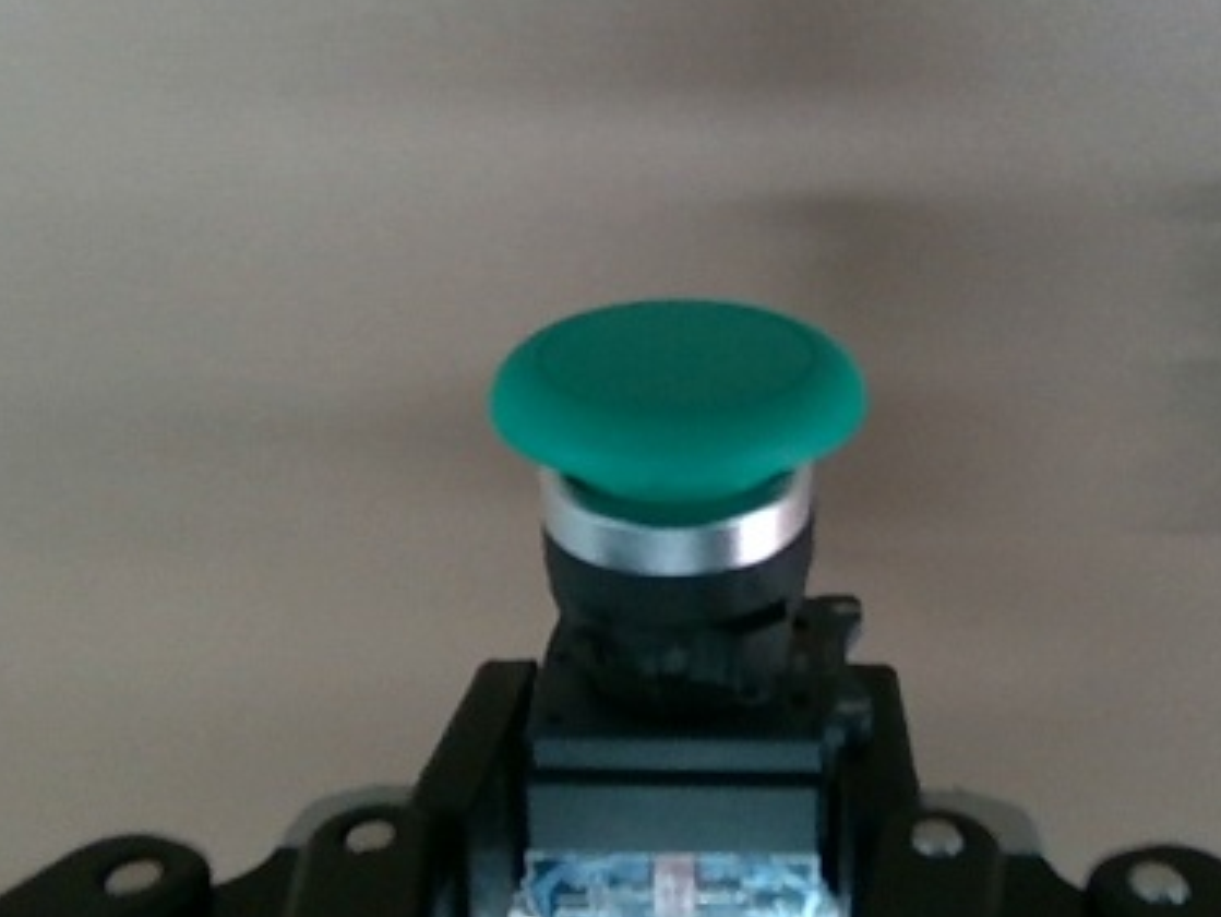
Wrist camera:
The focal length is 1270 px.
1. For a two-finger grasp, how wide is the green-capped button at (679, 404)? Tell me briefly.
roughly 3.8 cm
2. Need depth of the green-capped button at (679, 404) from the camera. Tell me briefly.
Roughly 12.9 cm from the viewpoint.
